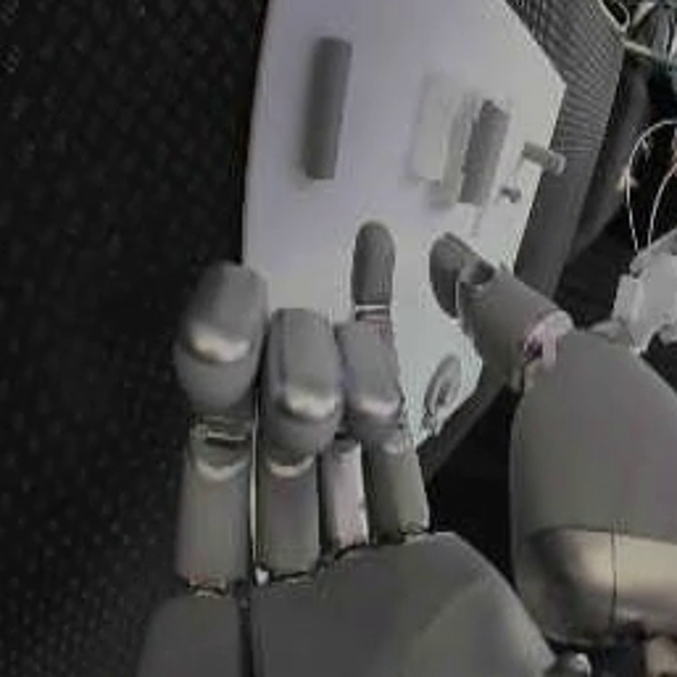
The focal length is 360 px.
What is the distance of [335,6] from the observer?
0.134 metres

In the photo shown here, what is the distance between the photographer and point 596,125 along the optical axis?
0.481 meters

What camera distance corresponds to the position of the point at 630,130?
3.385ft

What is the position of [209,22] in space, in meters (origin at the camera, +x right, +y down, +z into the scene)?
(-0.054, -0.092, 0.112)

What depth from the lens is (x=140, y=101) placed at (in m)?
0.110

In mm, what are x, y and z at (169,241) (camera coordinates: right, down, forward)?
(-70, -31, 139)

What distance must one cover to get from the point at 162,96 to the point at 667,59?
1.411 m

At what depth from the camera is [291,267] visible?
0.593 ft

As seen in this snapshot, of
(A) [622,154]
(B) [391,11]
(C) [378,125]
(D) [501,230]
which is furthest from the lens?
(A) [622,154]

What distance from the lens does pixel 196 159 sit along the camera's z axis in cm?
13.3

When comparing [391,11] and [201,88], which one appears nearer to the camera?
[201,88]

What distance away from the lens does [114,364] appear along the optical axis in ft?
0.463

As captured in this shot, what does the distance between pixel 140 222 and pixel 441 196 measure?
198 mm

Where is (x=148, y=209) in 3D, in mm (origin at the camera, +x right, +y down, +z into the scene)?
(-76, -39, 129)

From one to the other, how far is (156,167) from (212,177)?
0.078 ft

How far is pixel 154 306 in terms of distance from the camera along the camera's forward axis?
14.5 centimetres

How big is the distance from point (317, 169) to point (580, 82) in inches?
17.95

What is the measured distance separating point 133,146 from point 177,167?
19mm

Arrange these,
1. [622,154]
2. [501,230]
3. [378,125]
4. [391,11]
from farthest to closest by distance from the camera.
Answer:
[622,154]
[501,230]
[378,125]
[391,11]

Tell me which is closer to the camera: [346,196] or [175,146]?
[175,146]

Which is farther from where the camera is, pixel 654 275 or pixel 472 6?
pixel 654 275

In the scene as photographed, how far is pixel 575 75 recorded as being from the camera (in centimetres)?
34.1

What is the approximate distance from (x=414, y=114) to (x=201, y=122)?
0.125 metres
